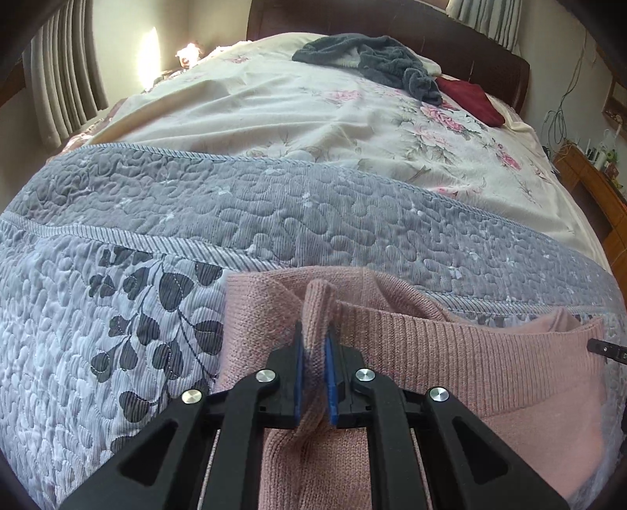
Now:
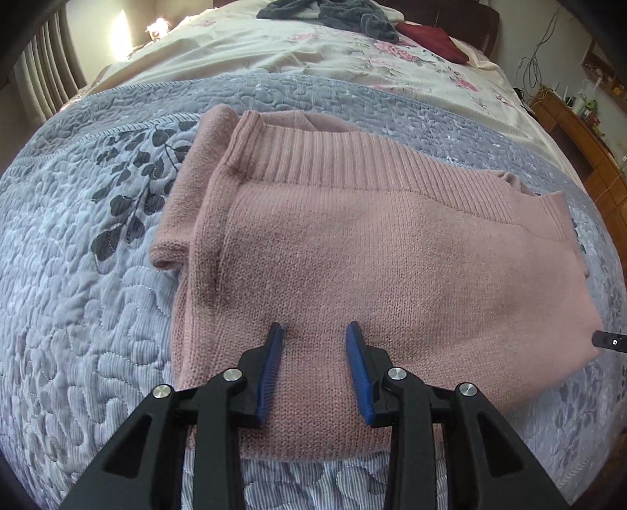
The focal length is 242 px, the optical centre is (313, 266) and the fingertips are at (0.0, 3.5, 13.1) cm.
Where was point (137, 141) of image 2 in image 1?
[138, 283]
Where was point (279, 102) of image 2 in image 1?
[334, 233]
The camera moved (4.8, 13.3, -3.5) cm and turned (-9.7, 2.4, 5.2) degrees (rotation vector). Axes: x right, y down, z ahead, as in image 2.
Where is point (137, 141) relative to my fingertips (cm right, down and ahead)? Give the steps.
Match in image 1: (138, 283)
Lens distortion: too large to triangulate
Depth ~ 17.9 cm
Right of the camera ~ -18.7 cm
Down from the camera ~ -13.3 cm
Offset = (right, down, depth) - fingertips = (-18.7, -13.3, 17.9) - (0.0, 3.5, 13.1) = (-18.7, -16.8, 4.8) cm
Is that point where the fingertips would close? no
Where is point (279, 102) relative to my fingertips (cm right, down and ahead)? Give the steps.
Match in image 1: (334, 233)
Lens distortion: too large to triangulate
Depth ~ 24.3 cm
Right of the camera ~ -4.2 cm
Down from the camera ~ -20.0 cm
Offset = (right, down, depth) - fingertips = (-4.2, -20.0, 24.3) - (0.0, 3.5, 13.1) = (-4.2, -23.5, 11.2) cm
Is that point where the fingertips would close? no
